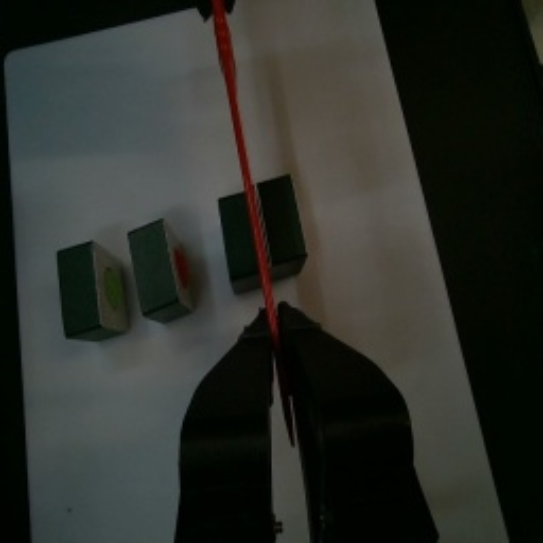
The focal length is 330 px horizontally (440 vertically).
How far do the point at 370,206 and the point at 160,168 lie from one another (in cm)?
13.3

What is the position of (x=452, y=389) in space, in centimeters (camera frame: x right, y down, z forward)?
(9.9, 4.8, 17.9)

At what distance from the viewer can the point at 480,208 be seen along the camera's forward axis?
0.197m

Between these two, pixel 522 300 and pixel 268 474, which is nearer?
pixel 268 474

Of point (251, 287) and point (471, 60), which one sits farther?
point (471, 60)

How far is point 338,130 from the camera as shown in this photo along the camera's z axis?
209mm

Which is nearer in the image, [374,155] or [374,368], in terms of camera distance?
[374,368]

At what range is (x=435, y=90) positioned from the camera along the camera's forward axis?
21.2cm

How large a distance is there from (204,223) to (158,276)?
4.7cm

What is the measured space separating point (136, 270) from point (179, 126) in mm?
87

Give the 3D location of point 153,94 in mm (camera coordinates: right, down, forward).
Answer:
(-80, -90, 218)

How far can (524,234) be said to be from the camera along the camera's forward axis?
19.3 centimetres

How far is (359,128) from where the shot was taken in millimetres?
209

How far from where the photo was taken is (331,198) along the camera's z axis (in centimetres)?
20.1

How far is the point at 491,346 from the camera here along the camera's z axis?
0.182 meters

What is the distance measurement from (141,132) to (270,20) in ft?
0.348

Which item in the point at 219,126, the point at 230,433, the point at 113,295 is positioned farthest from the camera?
the point at 219,126

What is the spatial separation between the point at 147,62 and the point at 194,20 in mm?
40

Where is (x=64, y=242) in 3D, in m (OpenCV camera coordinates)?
(-0.129, -0.014, 0.201)

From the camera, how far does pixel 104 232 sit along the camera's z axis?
20.1cm

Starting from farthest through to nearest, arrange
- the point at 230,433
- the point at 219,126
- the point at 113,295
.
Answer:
the point at 219,126
the point at 113,295
the point at 230,433

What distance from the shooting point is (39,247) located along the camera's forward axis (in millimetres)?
201

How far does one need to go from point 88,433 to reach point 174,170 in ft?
0.413
